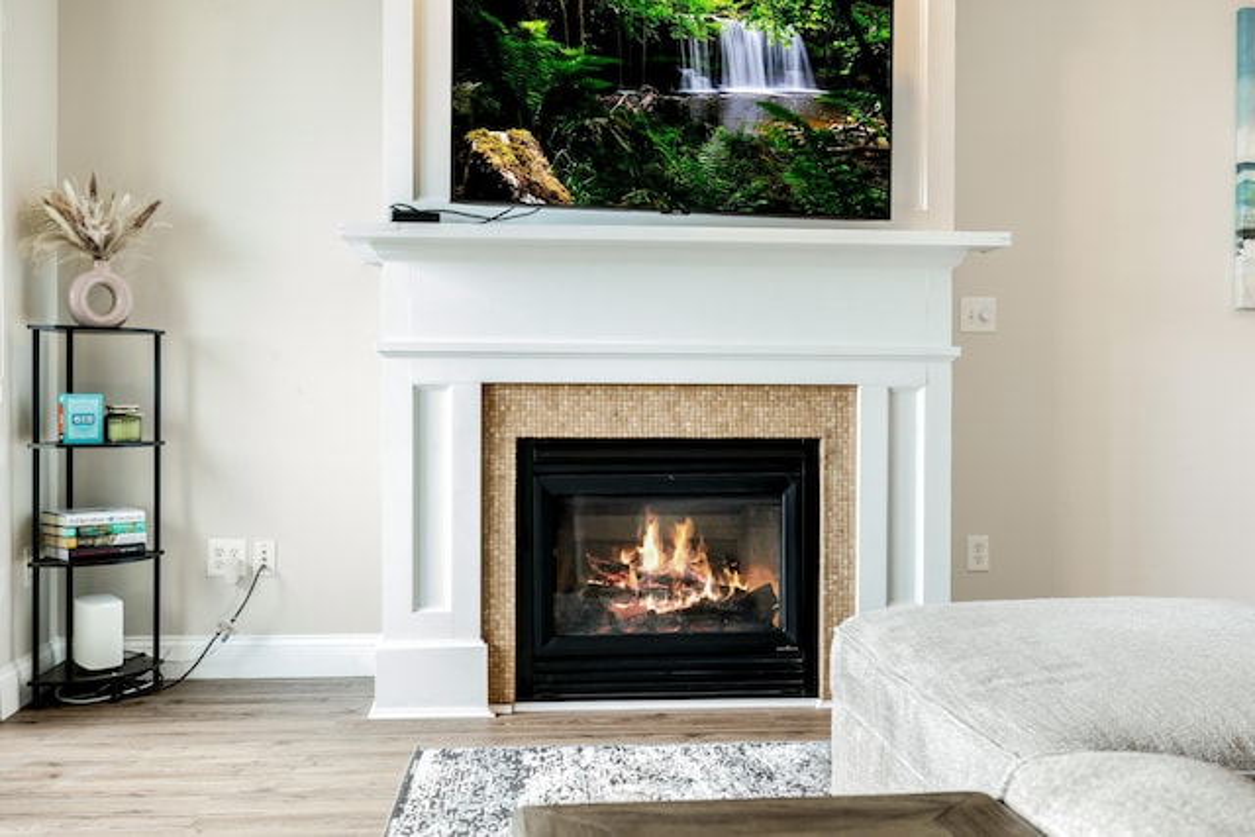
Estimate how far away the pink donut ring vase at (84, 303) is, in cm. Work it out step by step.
Endpoints: (100, 260), (100, 327)
Real size ~ 18.7 cm
Apparent size = 327 - 260 = 67 px
Focal length ~ 1040 px
Distance = focal length * real size / apparent size = 1040 * 18.7 / 67 = 290.3 cm
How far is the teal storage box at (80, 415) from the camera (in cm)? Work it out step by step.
Endpoints: (80, 393), (80, 444)
Real size ~ 14.1 cm
Apparent size = 444 - 393 = 51 px
Distance = focal length * real size / apparent size = 1040 * 14.1 / 51 = 287.5 cm
